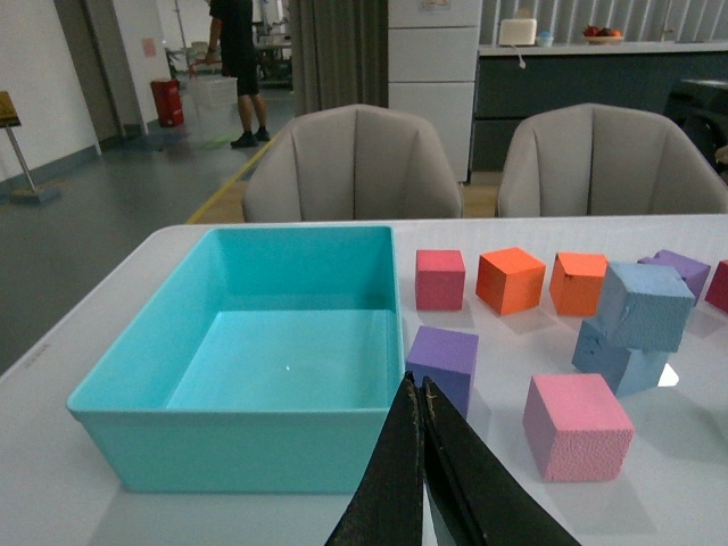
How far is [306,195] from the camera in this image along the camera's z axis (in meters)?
1.10

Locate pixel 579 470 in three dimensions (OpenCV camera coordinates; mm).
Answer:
(171, 152, 358)

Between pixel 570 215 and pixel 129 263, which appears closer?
pixel 129 263

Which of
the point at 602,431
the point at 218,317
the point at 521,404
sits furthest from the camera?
the point at 218,317

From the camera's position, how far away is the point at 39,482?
0.39 metres

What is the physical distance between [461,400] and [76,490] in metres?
0.34

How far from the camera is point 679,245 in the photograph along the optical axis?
752 millimetres

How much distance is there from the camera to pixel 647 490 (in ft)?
1.19

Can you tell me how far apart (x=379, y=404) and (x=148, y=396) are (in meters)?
0.22

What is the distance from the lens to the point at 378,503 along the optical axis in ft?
0.21

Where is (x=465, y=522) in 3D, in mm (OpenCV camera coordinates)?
(15, 35, 65)

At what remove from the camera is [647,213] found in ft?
3.55

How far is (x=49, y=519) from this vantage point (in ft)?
1.17

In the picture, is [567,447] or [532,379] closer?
[567,447]

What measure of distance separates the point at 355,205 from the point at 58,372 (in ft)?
2.48

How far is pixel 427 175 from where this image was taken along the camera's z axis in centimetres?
101.8

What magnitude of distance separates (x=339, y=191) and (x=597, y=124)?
2.081ft
